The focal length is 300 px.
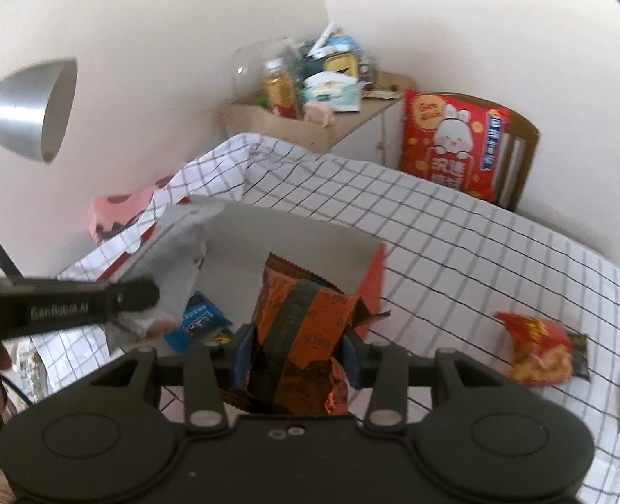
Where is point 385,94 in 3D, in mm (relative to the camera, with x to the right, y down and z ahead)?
(239, -492, 845)

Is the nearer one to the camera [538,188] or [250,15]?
[250,15]

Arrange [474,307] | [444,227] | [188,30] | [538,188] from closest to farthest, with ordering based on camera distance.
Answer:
[474,307]
[444,227]
[188,30]
[538,188]

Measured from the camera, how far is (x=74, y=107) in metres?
0.446

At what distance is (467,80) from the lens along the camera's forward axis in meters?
0.814

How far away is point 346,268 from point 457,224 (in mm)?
231

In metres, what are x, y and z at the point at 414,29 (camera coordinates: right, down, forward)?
(0.363, -0.764, 0.797)

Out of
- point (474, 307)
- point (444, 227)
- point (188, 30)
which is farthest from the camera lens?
point (188, 30)

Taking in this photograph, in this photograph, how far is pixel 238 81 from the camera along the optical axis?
0.668 meters

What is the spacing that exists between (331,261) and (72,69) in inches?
15.74

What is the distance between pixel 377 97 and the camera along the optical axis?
84.2cm

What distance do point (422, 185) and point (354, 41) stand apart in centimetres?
74.8

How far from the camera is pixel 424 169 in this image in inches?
37.18

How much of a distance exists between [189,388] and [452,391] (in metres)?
0.065

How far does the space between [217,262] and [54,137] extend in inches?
11.87

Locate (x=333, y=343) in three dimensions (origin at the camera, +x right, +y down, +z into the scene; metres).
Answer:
(0.009, 0.035, 0.112)

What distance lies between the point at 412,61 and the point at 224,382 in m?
1.145

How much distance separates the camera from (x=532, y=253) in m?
0.380

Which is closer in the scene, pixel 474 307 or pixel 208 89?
pixel 474 307

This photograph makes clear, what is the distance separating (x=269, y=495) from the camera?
37 millimetres

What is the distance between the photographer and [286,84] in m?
0.639

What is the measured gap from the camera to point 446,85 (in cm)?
87.5
